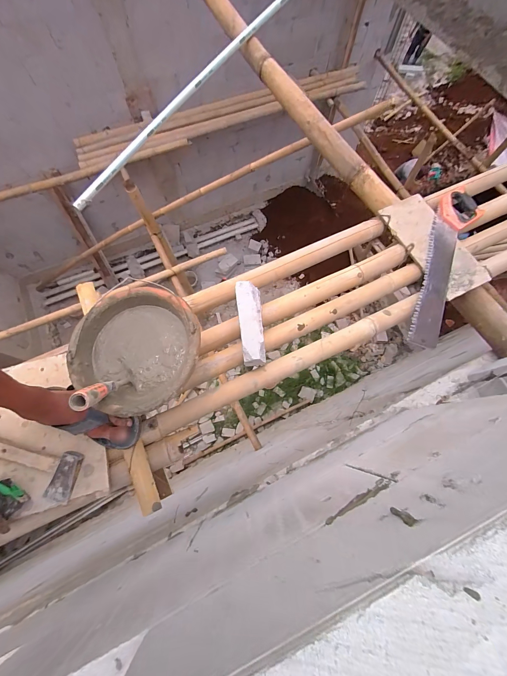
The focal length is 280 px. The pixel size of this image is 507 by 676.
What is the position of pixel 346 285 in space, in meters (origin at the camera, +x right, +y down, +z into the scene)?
(0.258, -0.146, 0.767)

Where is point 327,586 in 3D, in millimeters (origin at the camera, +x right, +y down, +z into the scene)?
(58, 195, 217)

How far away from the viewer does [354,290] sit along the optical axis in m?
0.77

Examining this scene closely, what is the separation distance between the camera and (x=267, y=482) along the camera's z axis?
71.8cm

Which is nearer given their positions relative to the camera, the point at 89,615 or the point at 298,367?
the point at 89,615

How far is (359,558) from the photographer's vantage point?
0.762ft

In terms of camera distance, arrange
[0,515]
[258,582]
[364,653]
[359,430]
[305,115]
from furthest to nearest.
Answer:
[305,115]
[359,430]
[0,515]
[258,582]
[364,653]

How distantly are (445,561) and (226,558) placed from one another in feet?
0.90

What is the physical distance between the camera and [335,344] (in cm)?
69.3

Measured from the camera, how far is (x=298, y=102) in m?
1.08

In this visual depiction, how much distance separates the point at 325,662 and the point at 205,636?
0.368 feet

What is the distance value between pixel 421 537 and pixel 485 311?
0.78 m

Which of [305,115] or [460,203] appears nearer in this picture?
[460,203]

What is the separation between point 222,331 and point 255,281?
0.570 ft

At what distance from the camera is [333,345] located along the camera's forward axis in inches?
27.26

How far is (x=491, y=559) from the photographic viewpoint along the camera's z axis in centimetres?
18.4

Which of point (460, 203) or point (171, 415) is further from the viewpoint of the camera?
point (460, 203)

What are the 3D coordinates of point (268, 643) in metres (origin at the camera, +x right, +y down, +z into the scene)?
(0.010, 0.204, 0.185)

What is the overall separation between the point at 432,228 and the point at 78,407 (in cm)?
95.8

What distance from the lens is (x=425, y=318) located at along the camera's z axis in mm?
705

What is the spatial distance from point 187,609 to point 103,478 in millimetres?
403

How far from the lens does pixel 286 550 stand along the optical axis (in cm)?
31.1

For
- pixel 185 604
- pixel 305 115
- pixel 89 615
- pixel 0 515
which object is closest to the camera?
pixel 185 604
